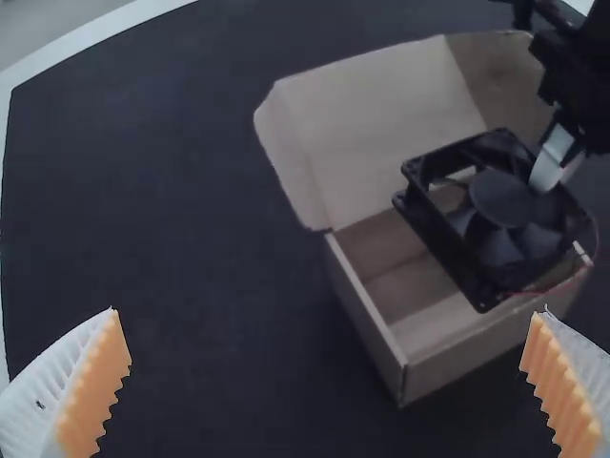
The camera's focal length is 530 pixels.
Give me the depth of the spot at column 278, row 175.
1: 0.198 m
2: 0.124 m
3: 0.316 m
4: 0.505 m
3
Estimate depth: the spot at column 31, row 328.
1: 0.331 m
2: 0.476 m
2
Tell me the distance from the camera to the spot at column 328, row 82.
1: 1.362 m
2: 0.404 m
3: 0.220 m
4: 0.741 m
2
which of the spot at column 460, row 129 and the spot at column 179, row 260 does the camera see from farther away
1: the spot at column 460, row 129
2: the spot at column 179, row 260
2
